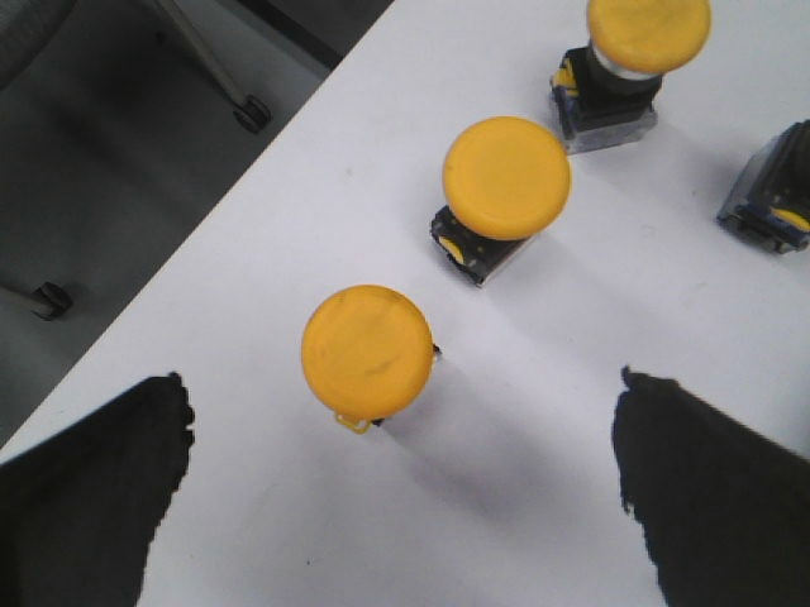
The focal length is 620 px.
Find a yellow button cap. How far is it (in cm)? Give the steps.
Location: (367, 347)
Edges: (338, 294), (396, 412)
Apparent span = sqrt((396 - 338)^2 + (412 - 294)^2) = 131 px
Real span: about 3.7 cm
Distance = focal length * real span / apparent span = 620 * 3.7 / 131 = 17.5 cm
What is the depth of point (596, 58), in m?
0.207
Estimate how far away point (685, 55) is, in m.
0.191
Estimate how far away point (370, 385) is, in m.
0.172
